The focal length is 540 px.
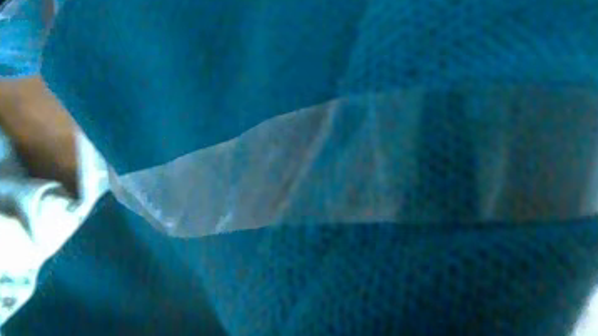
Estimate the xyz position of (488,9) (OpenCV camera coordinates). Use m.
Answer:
(0.026, -0.022, 0.072)

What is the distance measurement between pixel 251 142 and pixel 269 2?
0.023m

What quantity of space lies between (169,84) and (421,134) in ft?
0.157

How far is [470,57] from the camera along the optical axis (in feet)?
0.238

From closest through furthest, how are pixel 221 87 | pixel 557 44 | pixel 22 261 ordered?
pixel 557 44, pixel 221 87, pixel 22 261

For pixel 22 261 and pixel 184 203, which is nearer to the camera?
pixel 184 203

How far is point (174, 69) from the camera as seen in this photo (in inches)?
3.83

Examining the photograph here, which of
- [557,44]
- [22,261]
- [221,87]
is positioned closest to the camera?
[557,44]

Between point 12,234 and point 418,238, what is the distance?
379 mm

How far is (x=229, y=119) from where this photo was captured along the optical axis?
9.3 centimetres

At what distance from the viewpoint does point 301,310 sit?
0.258 ft

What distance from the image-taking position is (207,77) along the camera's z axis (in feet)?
0.309

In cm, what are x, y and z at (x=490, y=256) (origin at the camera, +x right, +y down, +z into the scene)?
(2.5, 1.2, 7.1)

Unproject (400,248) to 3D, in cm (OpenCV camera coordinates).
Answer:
(1.4, 1.1, 7.5)

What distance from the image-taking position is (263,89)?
89 millimetres

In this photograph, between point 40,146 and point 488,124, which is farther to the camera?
point 40,146

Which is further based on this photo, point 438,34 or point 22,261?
point 22,261

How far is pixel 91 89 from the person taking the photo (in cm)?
10.7

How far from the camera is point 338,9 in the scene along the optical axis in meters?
0.080

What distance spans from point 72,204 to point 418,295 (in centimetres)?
37.8

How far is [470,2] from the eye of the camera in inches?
2.84
